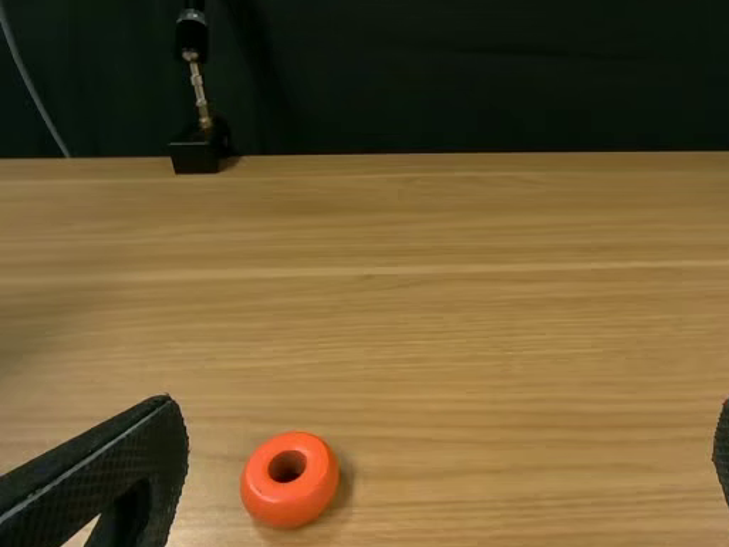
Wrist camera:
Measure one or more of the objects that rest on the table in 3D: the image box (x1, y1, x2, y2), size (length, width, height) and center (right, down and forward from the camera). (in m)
1. red ring: [240, 432, 340, 529]; [0.040, 0.038, 0.021]; [-0.032, 0.098, 0.268] m

